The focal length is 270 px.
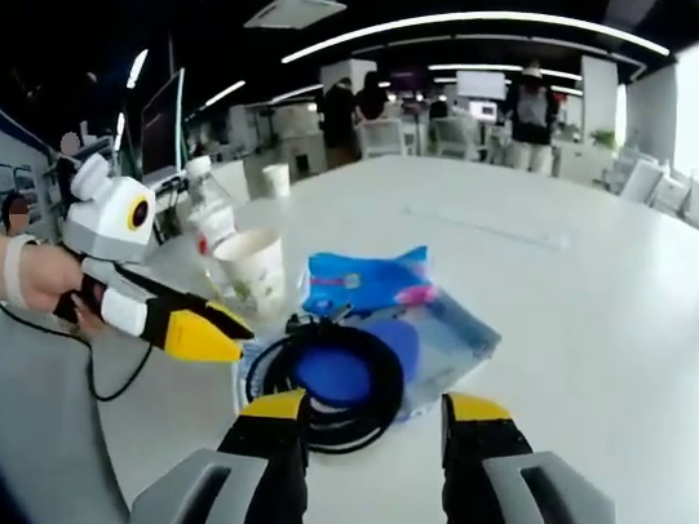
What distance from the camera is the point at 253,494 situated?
44 mm

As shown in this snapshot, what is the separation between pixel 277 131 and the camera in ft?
14.055

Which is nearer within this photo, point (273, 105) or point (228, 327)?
point (228, 327)

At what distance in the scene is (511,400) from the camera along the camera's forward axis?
160 mm

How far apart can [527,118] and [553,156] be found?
1.843 feet

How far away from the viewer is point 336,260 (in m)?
0.290

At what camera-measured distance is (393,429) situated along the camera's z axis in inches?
6.38

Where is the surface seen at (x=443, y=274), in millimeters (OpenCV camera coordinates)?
(113, 14, 316)

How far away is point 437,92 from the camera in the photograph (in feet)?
9.638

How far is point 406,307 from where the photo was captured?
9.94 inches

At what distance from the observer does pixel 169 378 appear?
217 mm

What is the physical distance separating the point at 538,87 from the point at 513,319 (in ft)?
8.531

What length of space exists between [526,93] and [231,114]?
448.9 cm

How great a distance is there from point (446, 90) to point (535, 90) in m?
1.427

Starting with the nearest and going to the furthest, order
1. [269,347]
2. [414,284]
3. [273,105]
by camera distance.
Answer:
[269,347], [414,284], [273,105]

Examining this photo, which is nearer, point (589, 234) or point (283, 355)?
point (283, 355)

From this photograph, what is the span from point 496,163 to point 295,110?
3433mm

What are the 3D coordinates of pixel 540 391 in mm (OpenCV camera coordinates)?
(148, 101, 158)

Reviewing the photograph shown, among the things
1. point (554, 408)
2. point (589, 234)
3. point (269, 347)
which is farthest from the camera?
point (589, 234)

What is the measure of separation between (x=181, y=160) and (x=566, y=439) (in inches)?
28.45

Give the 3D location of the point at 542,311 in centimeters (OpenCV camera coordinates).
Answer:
(20.1, 5.1, 23.3)

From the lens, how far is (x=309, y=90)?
4.397 meters

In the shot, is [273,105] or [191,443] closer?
[191,443]
